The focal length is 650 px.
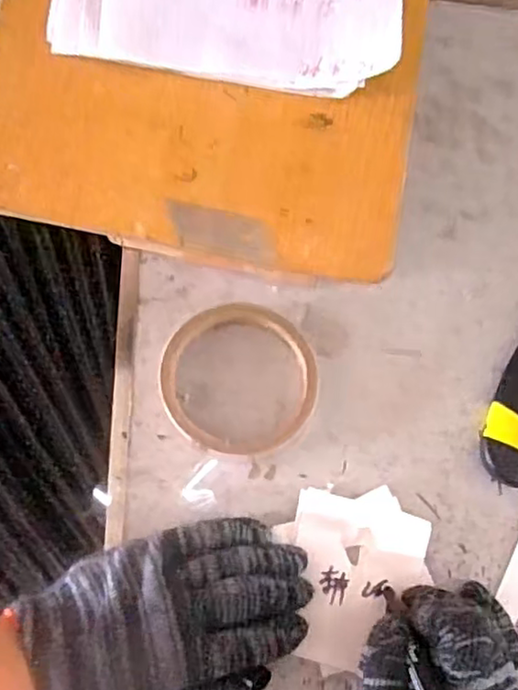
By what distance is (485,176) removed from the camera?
1.449 ft

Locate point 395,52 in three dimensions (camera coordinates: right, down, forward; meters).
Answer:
(0.065, -0.130, 0.329)

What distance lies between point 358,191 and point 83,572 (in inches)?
9.43

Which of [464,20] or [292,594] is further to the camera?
[464,20]

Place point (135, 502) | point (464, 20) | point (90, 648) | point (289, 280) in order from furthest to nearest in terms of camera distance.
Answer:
point (464, 20)
point (289, 280)
point (135, 502)
point (90, 648)

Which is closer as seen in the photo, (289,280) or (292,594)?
(292,594)

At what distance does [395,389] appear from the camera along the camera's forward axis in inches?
15.86

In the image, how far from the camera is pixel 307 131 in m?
0.327

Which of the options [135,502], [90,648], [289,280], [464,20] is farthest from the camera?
[464,20]

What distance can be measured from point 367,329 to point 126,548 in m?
0.194

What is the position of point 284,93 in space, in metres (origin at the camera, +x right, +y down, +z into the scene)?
(0.014, -0.112, 0.331)

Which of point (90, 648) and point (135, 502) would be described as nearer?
point (90, 648)

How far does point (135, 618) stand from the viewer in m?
0.316

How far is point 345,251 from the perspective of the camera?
0.311 metres

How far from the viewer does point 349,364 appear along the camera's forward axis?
0.405 meters

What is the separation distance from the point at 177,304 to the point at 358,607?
0.215m

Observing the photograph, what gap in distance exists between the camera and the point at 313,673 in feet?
1.143

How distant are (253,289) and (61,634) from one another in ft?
0.752

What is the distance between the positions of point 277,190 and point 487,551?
241 mm

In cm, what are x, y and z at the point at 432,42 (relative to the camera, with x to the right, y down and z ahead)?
(11.7, -19.4, 47.3)

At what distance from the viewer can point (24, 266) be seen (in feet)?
2.212

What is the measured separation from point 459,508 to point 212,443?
15.6 centimetres

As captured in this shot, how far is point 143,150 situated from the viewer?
321 millimetres
